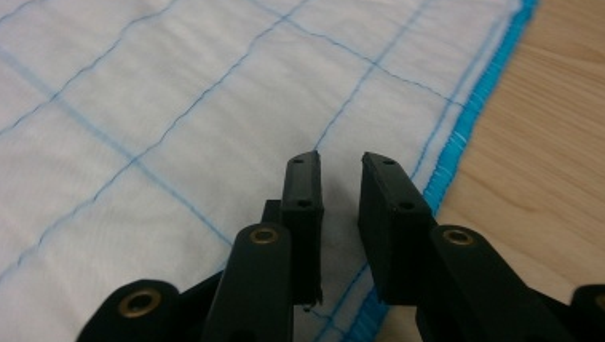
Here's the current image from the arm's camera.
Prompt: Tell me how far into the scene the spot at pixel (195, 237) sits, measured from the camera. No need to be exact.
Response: roughly 11 centimetres

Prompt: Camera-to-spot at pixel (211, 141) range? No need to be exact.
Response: roughly 13 centimetres

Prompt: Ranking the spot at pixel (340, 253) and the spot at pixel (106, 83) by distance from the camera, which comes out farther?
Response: the spot at pixel (106, 83)

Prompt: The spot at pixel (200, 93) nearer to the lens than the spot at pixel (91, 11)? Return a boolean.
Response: true

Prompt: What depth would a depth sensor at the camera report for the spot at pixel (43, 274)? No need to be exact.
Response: roughly 10 centimetres

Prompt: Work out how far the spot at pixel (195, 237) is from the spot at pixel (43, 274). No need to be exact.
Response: roughly 4 centimetres

